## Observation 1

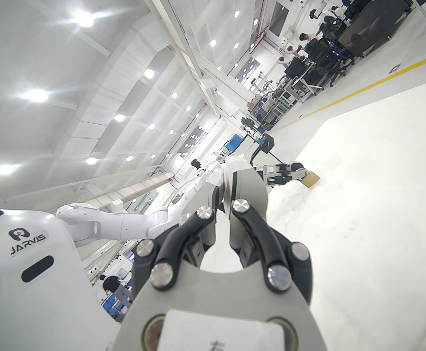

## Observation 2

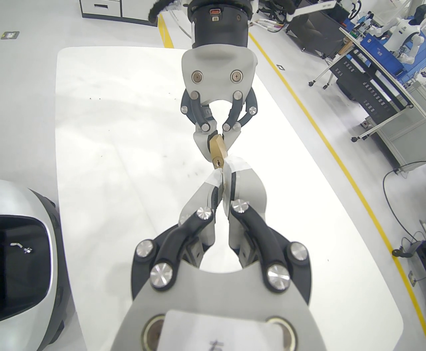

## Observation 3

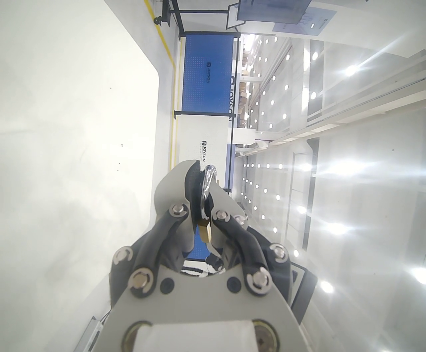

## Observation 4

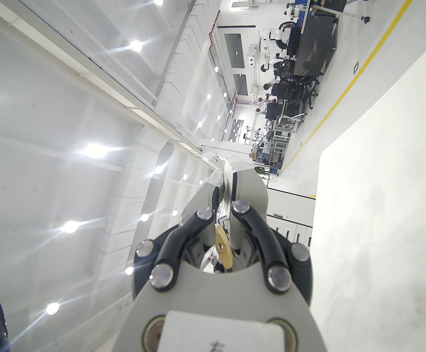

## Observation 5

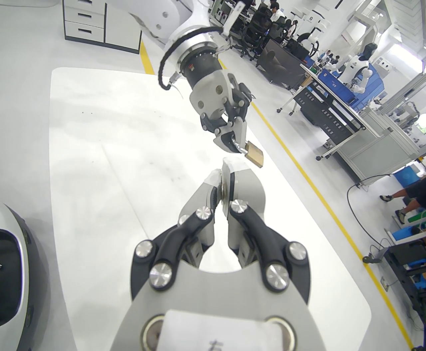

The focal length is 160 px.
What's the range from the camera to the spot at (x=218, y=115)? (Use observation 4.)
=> Depth: 6.57 m.
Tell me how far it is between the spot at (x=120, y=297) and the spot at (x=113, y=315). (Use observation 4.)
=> I'd say 0.43 m.
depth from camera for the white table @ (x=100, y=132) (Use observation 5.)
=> Around 0.36 m.
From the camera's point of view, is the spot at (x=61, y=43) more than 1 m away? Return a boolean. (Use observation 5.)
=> true
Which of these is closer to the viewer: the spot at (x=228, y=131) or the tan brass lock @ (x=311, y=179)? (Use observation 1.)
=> It looks like the tan brass lock @ (x=311, y=179) is nearer.
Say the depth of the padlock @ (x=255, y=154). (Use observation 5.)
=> Somewhere near 0.25 m.
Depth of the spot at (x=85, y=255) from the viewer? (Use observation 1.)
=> Its depth is about 4.11 m.
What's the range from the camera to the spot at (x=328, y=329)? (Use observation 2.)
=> The camera is 0.27 m from the spot at (x=328, y=329).
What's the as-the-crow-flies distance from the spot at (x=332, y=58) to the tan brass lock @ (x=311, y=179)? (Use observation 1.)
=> They're about 5.54 m apart.
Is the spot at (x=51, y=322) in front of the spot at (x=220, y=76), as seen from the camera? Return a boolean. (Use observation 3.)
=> true
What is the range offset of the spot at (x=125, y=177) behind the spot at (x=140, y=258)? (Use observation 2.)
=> Around 0.22 m, I think.
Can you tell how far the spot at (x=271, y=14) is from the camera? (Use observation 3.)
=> About 1.80 m.
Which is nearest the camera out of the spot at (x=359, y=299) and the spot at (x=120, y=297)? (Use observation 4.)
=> The spot at (x=359, y=299) is closer to the camera.
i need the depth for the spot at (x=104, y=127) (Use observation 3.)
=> Close to 0.33 m.
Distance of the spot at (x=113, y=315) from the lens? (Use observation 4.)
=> About 3.69 m from the camera.
